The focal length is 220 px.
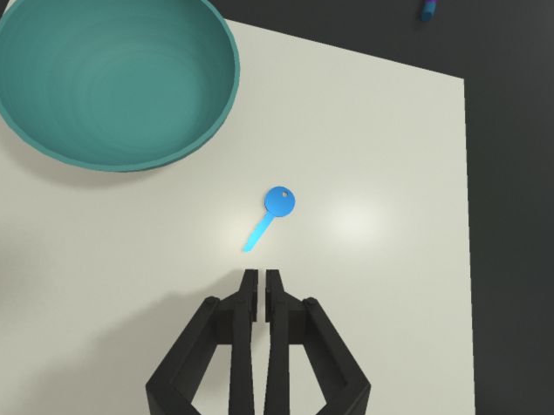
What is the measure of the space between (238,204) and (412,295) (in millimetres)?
145

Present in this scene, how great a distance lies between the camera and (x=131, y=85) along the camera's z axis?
148 millimetres

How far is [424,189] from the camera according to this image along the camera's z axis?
18.4 centimetres

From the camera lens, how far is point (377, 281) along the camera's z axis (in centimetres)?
16.5

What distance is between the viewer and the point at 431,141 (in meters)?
0.19

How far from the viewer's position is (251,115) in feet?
0.54

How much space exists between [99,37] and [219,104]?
93 mm

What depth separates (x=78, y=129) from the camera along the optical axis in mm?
130

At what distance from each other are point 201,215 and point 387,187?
14.6cm

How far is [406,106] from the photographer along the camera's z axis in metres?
0.19

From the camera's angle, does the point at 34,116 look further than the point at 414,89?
No

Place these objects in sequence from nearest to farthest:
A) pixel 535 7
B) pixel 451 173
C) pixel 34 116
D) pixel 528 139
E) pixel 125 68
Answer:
pixel 34 116 < pixel 125 68 < pixel 451 173 < pixel 528 139 < pixel 535 7

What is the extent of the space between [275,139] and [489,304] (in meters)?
0.21

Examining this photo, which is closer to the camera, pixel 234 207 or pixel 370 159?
pixel 234 207

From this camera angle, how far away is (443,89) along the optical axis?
0.20 m

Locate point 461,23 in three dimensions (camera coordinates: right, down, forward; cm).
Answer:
(18.5, -18.6, 22.1)

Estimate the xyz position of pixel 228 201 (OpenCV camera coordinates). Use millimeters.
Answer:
(-36, -5, 153)

